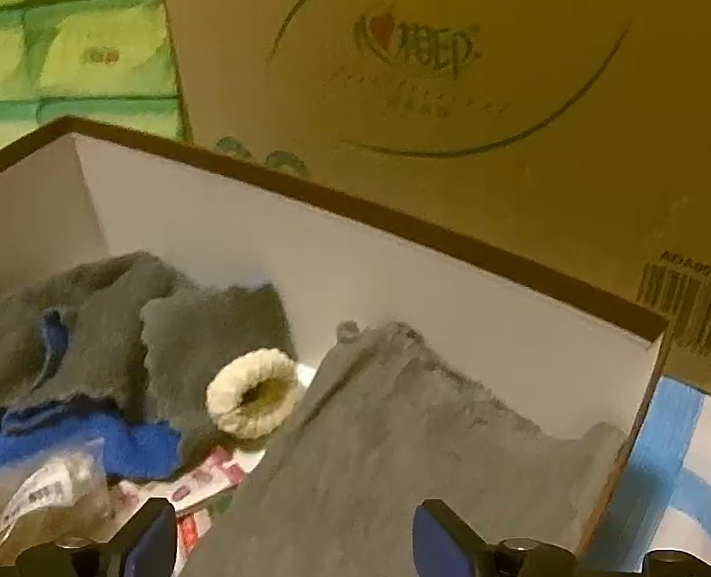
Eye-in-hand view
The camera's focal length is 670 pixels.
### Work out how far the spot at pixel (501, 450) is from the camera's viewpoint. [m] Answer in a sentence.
The spot at pixel (501, 450) sits about 0.271 meters away.

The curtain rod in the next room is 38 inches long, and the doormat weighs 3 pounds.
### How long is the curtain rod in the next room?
38 inches

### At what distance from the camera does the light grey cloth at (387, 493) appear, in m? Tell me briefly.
0.252 meters from the camera.

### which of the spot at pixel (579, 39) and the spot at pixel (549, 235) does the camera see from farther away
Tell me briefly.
The spot at pixel (549, 235), I'd say.

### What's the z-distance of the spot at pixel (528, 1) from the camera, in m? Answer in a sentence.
I'd estimate 0.277 meters.

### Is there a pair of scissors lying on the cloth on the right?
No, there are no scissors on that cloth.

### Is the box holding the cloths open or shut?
The box is open at the top.

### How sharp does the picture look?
Somewhat soft and grainy

